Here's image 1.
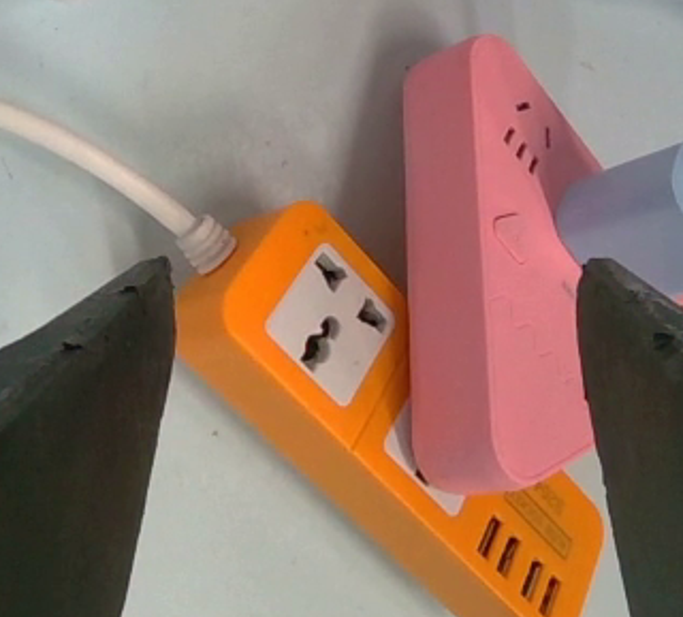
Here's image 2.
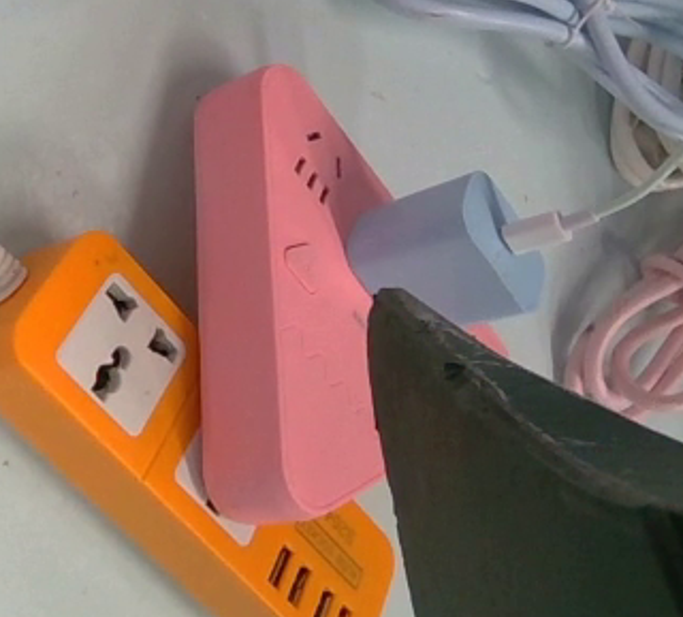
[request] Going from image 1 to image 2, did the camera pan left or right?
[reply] Right.
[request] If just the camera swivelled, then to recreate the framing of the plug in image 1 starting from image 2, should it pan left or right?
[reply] Left.
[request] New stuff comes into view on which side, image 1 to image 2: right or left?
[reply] Right.
